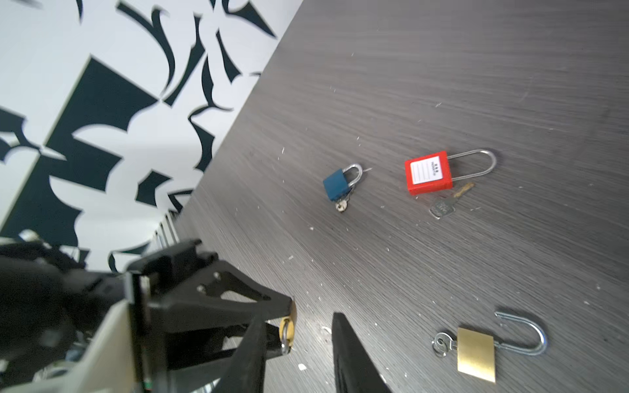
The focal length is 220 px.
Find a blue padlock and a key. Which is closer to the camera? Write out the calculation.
Blue padlock: pixel (337, 186), depth ≈ 33.5 cm
Key: pixel (442, 209), depth ≈ 25.5 cm
Comparison: 25.5 < 33.5
Closer: key
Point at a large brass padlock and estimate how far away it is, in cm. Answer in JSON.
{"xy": [475, 346], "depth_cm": 20.2}
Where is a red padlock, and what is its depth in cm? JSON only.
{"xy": [429, 176], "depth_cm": 25.7}
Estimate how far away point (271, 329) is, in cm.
16.5
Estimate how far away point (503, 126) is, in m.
0.25
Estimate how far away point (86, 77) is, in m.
0.46
